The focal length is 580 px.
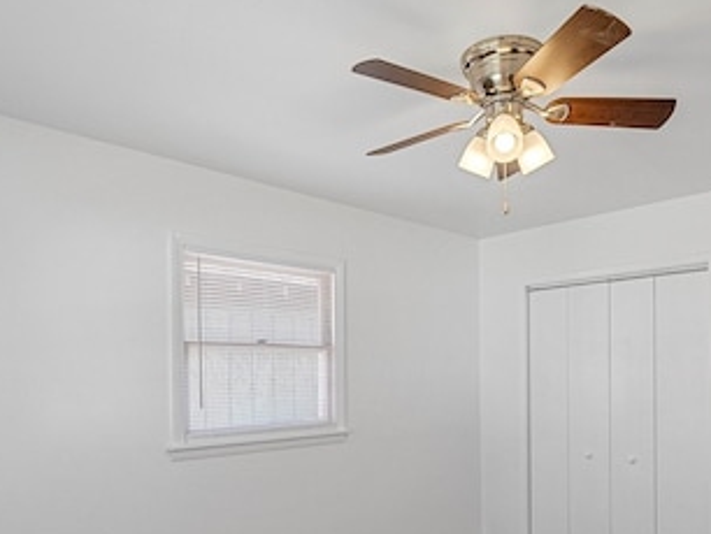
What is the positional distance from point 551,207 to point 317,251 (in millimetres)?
1439

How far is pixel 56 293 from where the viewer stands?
256 centimetres

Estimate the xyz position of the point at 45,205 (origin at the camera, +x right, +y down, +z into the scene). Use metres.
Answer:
(-1.25, -0.21, 2.62)

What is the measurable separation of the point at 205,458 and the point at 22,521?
792 mm

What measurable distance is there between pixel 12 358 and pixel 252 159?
1331mm

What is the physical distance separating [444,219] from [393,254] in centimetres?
41

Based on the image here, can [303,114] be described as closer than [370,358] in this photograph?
Yes

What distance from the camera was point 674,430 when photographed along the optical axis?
10.3 feet

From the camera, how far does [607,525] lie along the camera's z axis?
3.36m

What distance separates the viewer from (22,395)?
2.40m

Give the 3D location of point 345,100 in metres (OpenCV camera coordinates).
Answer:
(-0.02, -0.57, 2.30)

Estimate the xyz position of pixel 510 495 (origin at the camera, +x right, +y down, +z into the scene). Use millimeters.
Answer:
(1119, 1654, 3882)

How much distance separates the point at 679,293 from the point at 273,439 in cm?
247

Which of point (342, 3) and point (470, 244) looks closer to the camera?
point (342, 3)

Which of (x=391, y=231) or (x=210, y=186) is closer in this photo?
(x=210, y=186)

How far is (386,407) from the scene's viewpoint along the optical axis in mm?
3603

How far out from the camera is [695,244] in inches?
126

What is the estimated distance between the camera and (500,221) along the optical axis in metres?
3.93

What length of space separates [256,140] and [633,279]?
2350 millimetres

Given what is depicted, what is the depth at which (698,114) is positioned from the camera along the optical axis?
7.52ft

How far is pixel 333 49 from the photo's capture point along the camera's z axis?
197 cm

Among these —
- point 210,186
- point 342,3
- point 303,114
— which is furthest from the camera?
point 210,186

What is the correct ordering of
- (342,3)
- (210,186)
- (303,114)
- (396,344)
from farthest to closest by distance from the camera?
(396,344) > (210,186) > (303,114) > (342,3)
